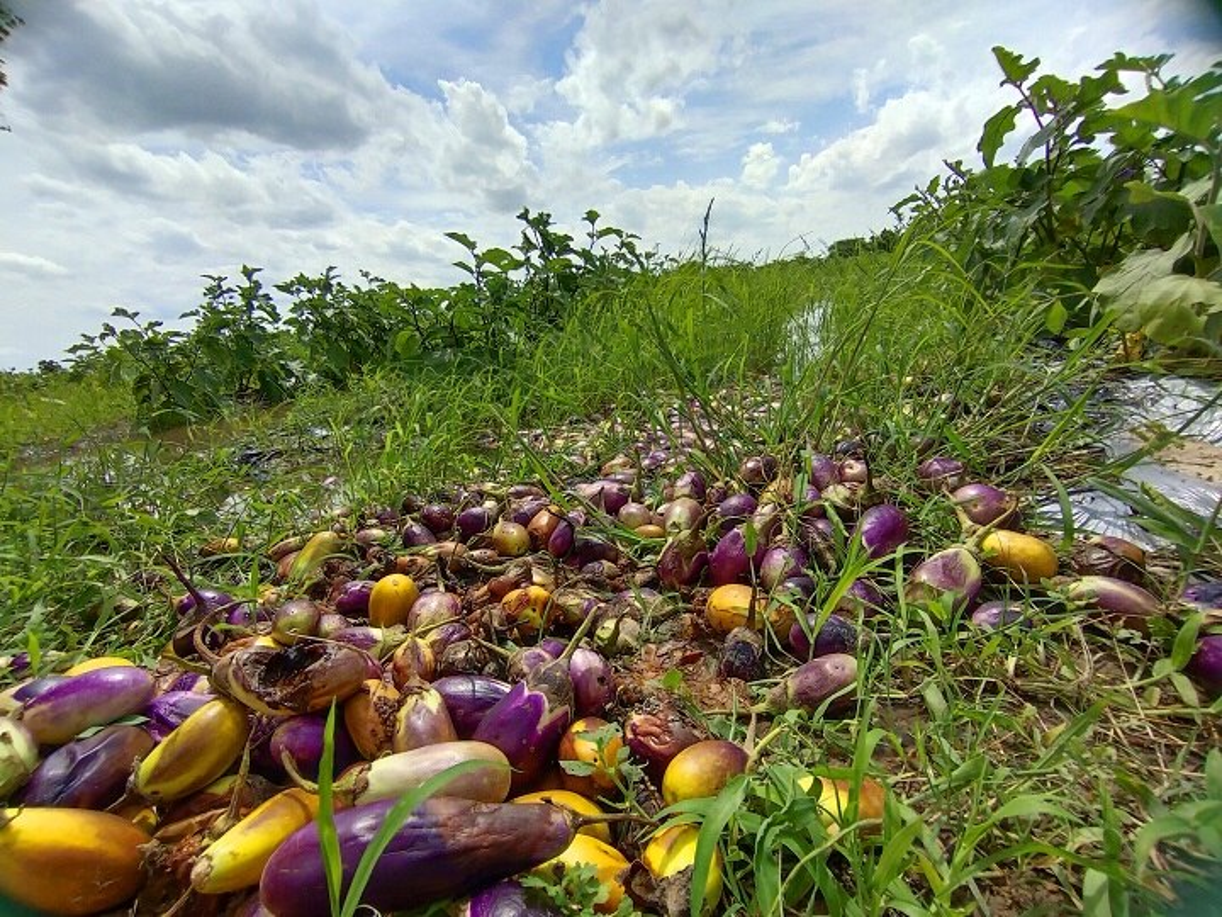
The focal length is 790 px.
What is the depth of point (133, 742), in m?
0.54
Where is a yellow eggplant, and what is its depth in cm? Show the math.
Position in the image: (252, 843)
Opposite edges: (196, 890), (313, 793)
Span in pixels = √((313 − 196)² + (890 − 793)²) = 152 px
True span ≈ 8.8 cm
Distance = focal length × true span ÷ span in pixels = 790 × 8.8 ÷ 152 = 45.7 cm
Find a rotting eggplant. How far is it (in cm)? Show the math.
Position in the image: (292, 676)
Opposite edges: (213, 681), (381, 669)
Span in pixels = √((381 − 213)² + (681 − 669)²) = 168 px
True span ≈ 11.5 cm
Distance = focal length × true span ÷ span in pixels = 790 × 11.5 ÷ 168 = 54.1 cm
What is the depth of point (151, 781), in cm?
51.5
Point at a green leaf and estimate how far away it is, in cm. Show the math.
Position in the image: (394, 827)
Opposite edges: (341, 916), (464, 761)
Span in pixels = √((464 − 341)² + (916 − 761)²) = 198 px
True span ≈ 10.0 cm
Distance = focal length × true span ÷ span in pixels = 790 × 10.0 ÷ 198 = 39.9 cm
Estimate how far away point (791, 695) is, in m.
0.60
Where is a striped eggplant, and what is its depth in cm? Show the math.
Position in the image: (420, 771)
Opposite edges: (296, 783), (508, 766)
Span in pixels = √((508 − 296)² + (783 − 766)²) = 213 px
True span ≈ 13.0 cm
Distance = focal length × true span ÷ span in pixels = 790 × 13.0 ÷ 213 = 48.2 cm
